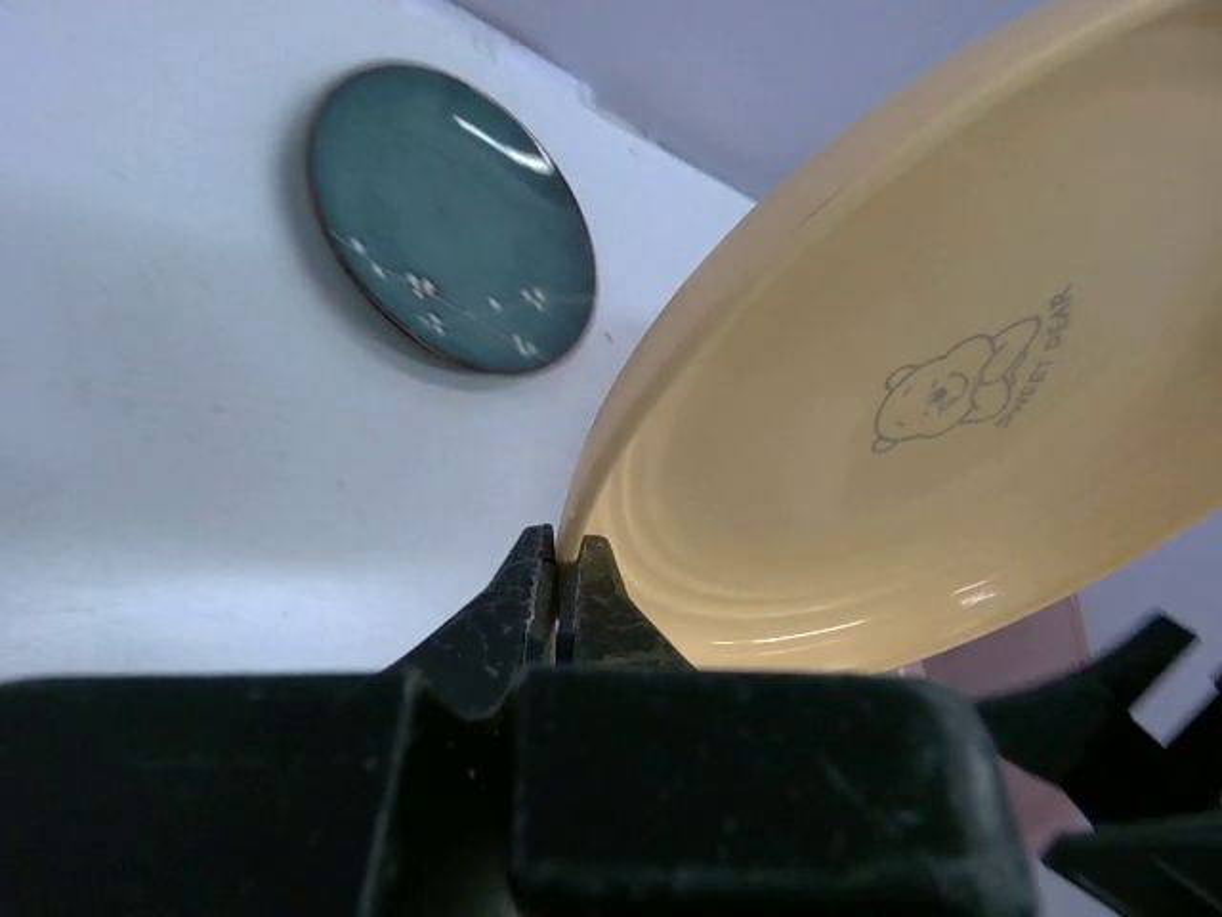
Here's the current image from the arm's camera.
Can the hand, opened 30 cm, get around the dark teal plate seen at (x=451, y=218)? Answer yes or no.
Yes
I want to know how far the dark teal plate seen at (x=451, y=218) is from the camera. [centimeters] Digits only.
48.5
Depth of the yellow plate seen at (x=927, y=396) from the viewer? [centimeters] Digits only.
16.5
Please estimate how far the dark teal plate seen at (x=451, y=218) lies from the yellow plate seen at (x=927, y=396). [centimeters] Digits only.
38.9
